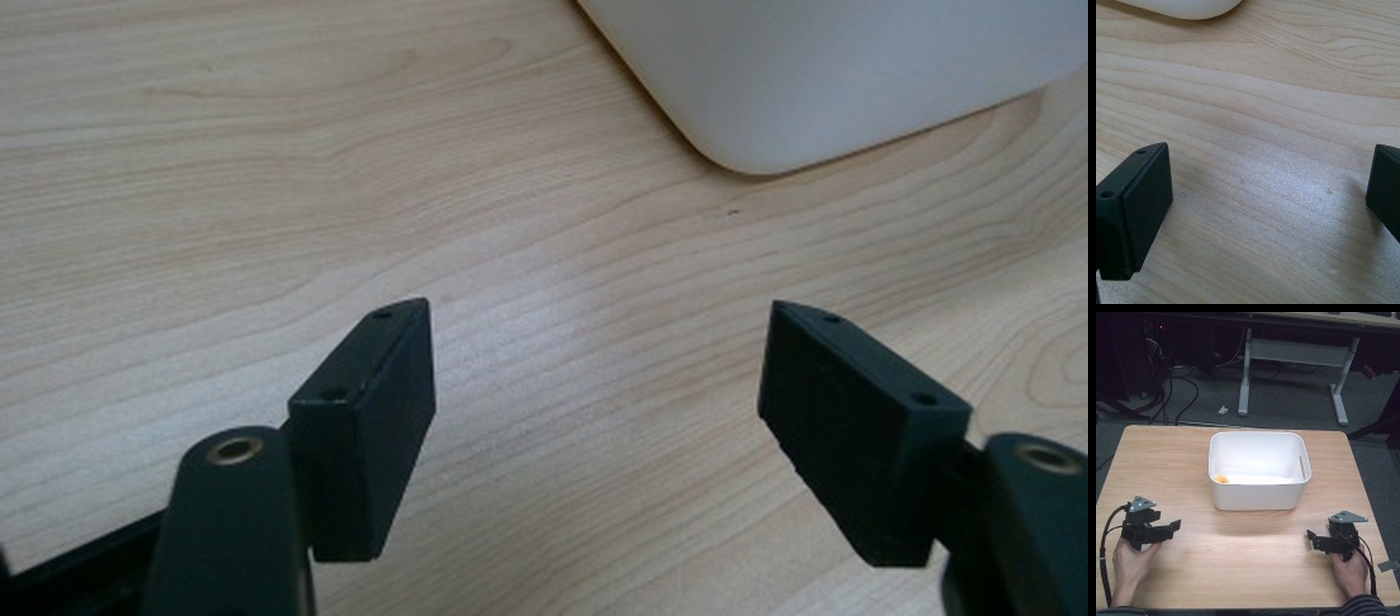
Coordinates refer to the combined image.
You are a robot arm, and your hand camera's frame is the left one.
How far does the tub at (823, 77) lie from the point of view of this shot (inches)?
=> I'd estimate 6.9 in.
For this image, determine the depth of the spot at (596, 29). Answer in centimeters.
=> About 25.9 cm.
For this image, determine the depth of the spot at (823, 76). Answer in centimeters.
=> 17.5 cm, roughly.
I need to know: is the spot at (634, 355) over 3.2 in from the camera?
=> Yes
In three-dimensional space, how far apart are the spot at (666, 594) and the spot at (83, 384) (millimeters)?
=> Close to 164 mm.
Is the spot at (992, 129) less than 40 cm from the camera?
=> Yes
